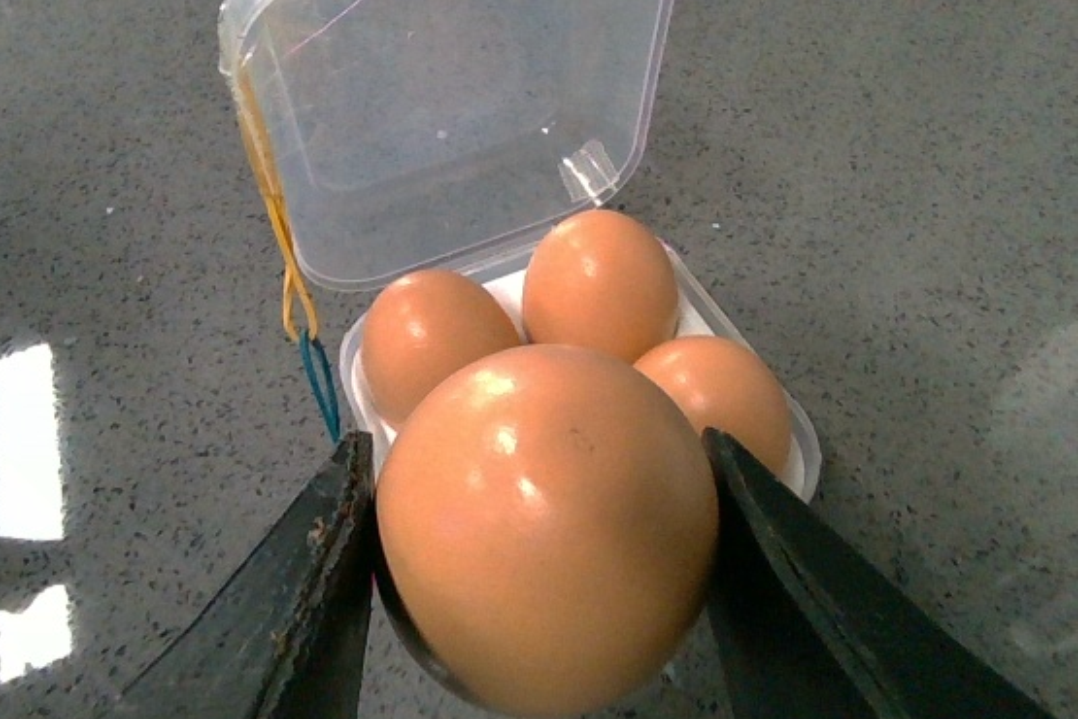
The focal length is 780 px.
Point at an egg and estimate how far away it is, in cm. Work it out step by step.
Pixel: (548, 512)
Endpoints: (472, 364), (634, 689)
Apparent size = √((634 − 472)² + (689 − 364)²) = 363 px
Actual size ≈ 3.9 cm
Depth = focal length × actual size ÷ apparent size = 780 × 3.9 ÷ 363 = 8.4 cm
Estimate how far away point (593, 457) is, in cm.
8.0
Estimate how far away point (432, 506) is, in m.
0.083
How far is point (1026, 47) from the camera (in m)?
0.332
